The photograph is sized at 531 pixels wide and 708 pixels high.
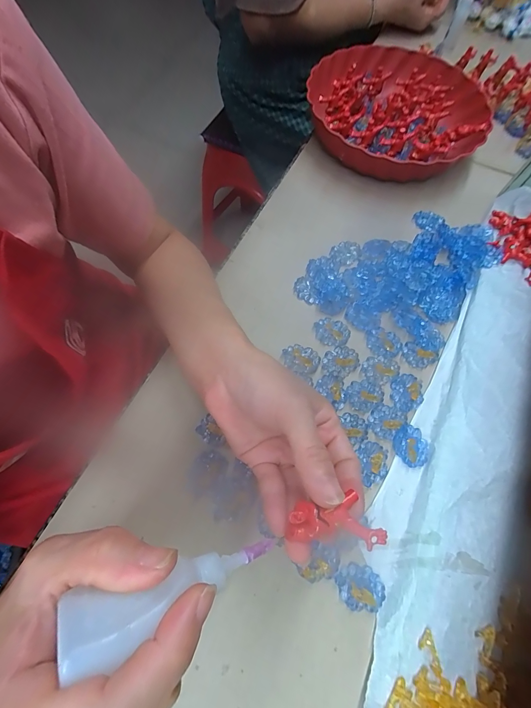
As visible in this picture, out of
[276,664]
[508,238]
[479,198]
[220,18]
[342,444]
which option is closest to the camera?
[342,444]

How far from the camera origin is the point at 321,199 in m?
0.44

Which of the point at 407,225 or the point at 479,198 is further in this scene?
the point at 479,198

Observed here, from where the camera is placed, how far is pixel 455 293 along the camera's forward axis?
355 millimetres

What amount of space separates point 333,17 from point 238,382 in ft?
2.37

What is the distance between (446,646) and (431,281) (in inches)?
12.76

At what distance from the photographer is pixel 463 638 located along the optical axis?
23.2cm

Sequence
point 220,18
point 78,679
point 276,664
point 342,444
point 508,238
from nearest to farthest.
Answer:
point 78,679 < point 342,444 < point 276,664 < point 508,238 < point 220,18

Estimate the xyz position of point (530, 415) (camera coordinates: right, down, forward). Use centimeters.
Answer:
(24.7, 5.8, 29.8)

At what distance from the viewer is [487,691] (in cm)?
21.8

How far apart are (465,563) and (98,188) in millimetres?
402

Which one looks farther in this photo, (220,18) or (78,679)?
(220,18)

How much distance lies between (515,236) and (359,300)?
0.681 feet

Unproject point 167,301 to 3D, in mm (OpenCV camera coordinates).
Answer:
(-88, -46, 285)

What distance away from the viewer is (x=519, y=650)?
22.9 cm

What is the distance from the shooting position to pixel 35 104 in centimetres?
17.0

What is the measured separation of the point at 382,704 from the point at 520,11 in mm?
959

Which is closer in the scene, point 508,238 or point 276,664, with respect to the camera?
point 276,664

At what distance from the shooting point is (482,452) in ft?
0.92

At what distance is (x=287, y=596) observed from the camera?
0.25m

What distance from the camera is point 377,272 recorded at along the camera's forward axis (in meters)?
0.36

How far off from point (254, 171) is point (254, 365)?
0.74 meters

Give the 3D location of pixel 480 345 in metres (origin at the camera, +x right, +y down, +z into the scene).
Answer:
(0.221, -0.009, 0.328)
